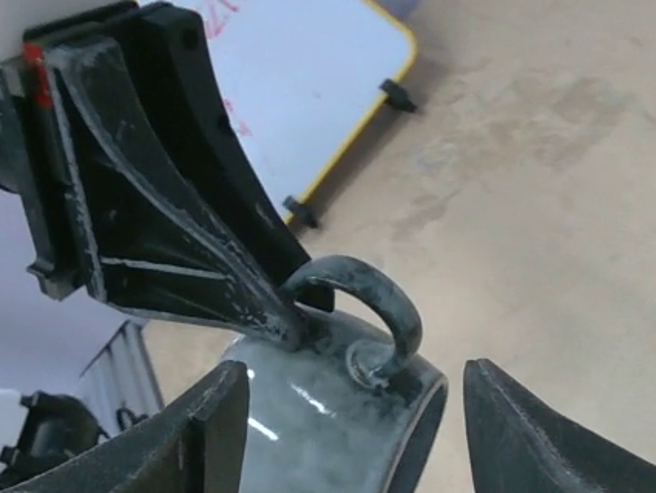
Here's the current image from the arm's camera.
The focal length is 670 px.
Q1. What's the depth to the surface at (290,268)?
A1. 25.4 cm or so.

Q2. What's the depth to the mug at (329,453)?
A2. 23.6 cm or so.

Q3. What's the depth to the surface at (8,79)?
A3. 21.5 cm or so.

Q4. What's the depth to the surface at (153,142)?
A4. 23.0 cm or so.

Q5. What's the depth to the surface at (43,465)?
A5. 52.5 cm or so.

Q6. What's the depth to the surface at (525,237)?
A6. 48.7 cm or so.

